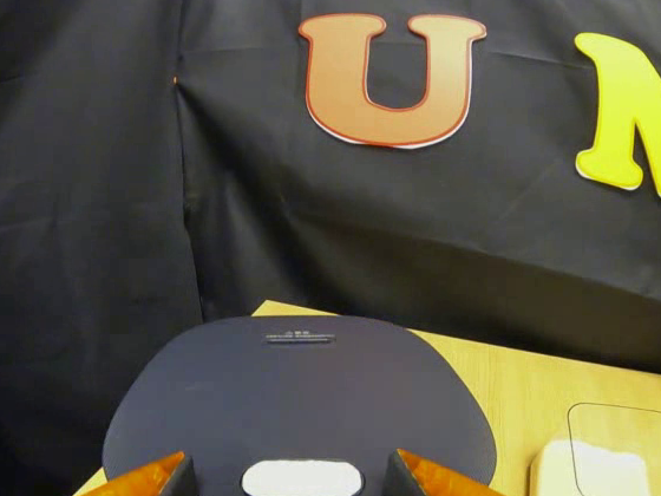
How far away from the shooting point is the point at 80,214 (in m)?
0.603

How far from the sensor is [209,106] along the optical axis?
2.159 feet

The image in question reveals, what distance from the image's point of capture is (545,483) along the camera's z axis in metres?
0.260

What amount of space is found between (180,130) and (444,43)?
53.3cm

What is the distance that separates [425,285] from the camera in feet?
1.945

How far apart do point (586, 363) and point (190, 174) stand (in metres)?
0.856

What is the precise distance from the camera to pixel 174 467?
0.361ft

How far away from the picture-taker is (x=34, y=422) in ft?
1.879

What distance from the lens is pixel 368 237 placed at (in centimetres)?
59.9

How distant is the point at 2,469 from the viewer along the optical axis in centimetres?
48.9

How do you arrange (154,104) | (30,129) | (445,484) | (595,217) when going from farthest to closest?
(154,104)
(30,129)
(595,217)
(445,484)

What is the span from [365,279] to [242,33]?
0.590m

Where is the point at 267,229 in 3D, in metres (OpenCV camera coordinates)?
(-0.118, -0.041, 0.702)

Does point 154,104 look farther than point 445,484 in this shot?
Yes

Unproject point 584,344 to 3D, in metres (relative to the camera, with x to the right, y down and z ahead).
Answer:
(0.443, 0.161, 0.516)

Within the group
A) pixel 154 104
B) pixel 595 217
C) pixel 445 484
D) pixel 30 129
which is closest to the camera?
pixel 445 484

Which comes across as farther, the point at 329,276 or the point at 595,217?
the point at 329,276

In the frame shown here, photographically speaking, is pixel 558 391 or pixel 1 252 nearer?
pixel 558 391

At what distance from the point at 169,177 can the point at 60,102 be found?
0.300 m

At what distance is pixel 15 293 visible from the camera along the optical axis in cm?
53.4

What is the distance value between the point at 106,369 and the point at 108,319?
14.0 centimetres

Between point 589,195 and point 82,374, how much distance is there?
3.375 ft

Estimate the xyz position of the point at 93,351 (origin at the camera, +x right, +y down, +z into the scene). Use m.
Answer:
(-0.513, 0.236, 0.664)
